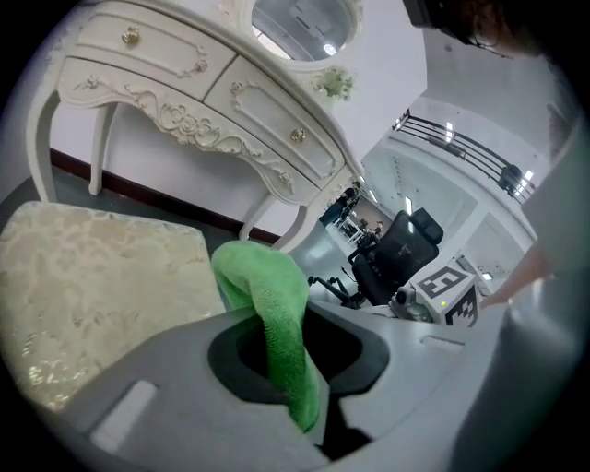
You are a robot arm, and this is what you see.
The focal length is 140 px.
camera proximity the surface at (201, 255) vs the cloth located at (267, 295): the cloth located at (267, 295)
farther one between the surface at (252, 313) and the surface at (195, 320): the surface at (195, 320)
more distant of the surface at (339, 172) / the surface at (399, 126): the surface at (399, 126)
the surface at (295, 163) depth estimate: 13 inches
